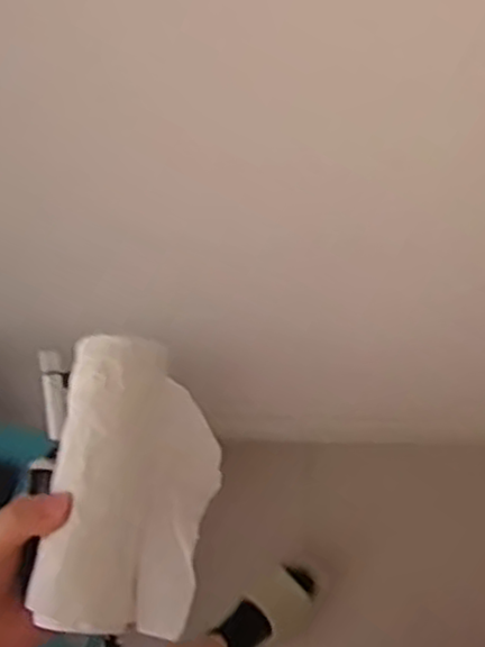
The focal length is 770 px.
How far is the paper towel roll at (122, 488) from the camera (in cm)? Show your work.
Edge pixels: (155, 342), (97, 635)
True size ≈ 14.3 cm
Size in pixels = √((155 - 97)² + (635 - 342)²) = 299 px
Distance = focal length · true size / size in pixels = 770 · 14.3 / 299 = 36.8 cm
